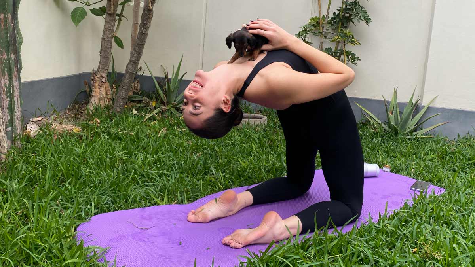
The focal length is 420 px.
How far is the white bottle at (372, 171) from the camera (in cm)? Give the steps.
Opposite edges: (364, 169), (380, 169)
True size across the view ≈ 12.7 cm
Size in pixels = 380 - 364 = 16 px
Distance from the camera = focal length * true size / size in pixels = 420 * 12.7 / 16 = 333.4 cm
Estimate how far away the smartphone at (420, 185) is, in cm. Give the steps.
Opposite edges: (410, 189), (430, 183)
True size across the view ≈ 15.7 cm
Size in pixels = sqrt((430 - 410)^2 + (189 - 183)^2) = 21 px
Distance from the camera = focal length * true size / size in pixels = 420 * 15.7 / 21 = 314.0 cm
